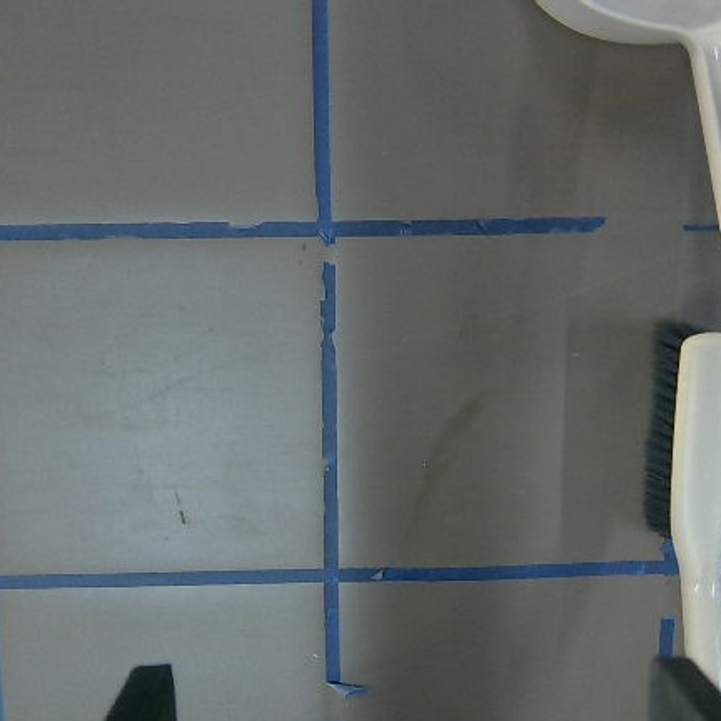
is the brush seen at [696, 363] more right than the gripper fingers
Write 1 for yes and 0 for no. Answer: 1
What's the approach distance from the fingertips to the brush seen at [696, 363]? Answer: 33.9 centimetres in the pointing direction.
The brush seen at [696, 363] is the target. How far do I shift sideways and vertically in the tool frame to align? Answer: Go 21.1 centimetres right and 4.8 centimetres up.
